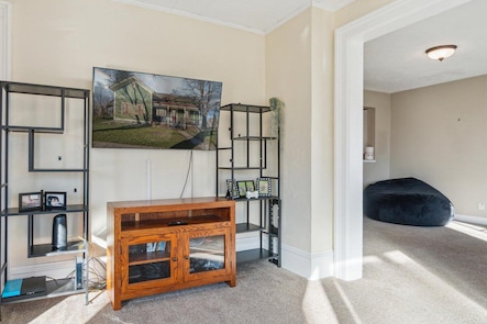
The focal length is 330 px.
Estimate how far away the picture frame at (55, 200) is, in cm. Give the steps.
Edges: (44, 200), (67, 200)
Actual size ≈ 17.9 cm
Size in pixels = 67 - 44 = 23 px
Depth = focal length × actual size / size in pixels = 330 × 17.9 / 23 = 256.8 cm
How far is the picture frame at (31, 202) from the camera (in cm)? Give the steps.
Edges: (18, 201), (42, 201)
Actual size ≈ 18.8 cm
Size in pixels = 42 - 18 = 24 px
Depth = focal length × actual size / size in pixels = 330 × 18.8 / 24 = 258.5 cm
